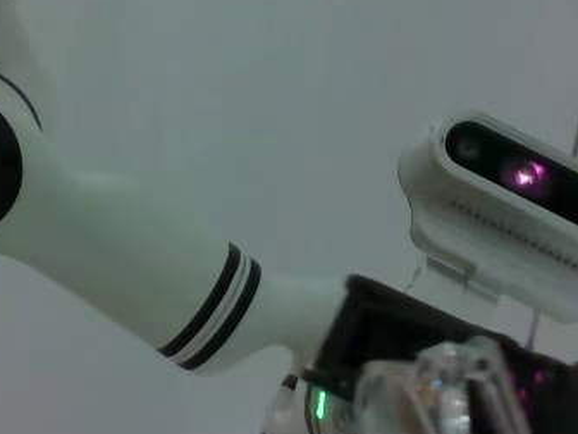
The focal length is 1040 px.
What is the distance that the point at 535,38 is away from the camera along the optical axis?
2.237 ft

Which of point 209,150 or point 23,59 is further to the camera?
point 209,150

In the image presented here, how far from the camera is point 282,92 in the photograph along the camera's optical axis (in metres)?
0.704

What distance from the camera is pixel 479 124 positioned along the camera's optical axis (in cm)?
42.8

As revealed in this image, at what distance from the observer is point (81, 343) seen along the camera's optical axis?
75.5 centimetres

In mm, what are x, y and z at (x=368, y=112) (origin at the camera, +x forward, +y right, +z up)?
(701, 53, 70)

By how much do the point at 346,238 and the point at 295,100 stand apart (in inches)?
3.96

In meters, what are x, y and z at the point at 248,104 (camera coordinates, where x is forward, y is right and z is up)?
(0.708, -0.027, 0.077)

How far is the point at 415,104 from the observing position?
697 millimetres

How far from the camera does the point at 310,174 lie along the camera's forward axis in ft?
2.337

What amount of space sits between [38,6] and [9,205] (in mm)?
351

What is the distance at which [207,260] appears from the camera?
17.35 inches

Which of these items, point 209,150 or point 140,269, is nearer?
point 140,269

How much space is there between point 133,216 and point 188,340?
6.0cm

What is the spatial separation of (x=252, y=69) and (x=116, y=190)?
297 millimetres

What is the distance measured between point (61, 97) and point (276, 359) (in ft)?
0.782

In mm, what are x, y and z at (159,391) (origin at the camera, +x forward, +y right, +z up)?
(755, -94, -127)

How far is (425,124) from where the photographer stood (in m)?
0.700

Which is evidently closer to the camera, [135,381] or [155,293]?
[155,293]

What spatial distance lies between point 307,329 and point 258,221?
27.9 centimetres

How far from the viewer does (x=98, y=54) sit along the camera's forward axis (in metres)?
0.711
